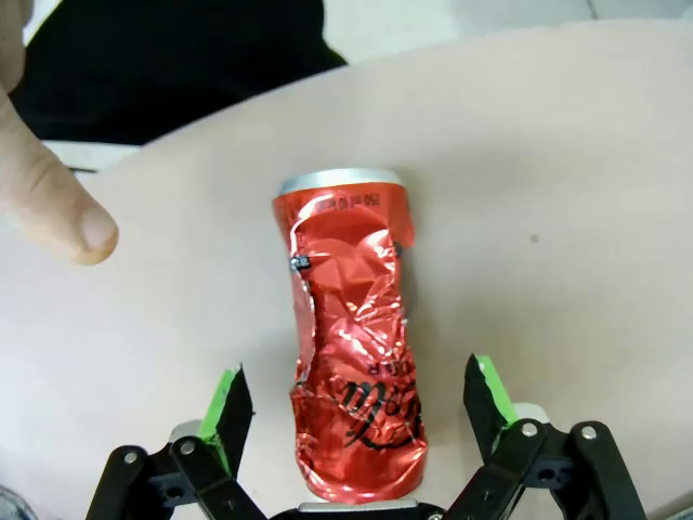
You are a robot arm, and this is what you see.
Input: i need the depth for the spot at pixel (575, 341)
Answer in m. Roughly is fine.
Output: That's 0.15m.
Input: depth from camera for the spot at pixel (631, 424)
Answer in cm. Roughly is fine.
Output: Roughly 14cm from the viewpoint.
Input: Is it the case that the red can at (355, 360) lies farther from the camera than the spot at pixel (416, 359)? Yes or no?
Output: no
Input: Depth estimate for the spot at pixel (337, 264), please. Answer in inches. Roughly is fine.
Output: 5in.
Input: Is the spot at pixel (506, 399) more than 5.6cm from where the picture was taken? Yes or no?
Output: yes
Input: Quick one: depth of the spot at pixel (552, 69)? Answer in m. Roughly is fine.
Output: It's roughly 0.14m from the lens.
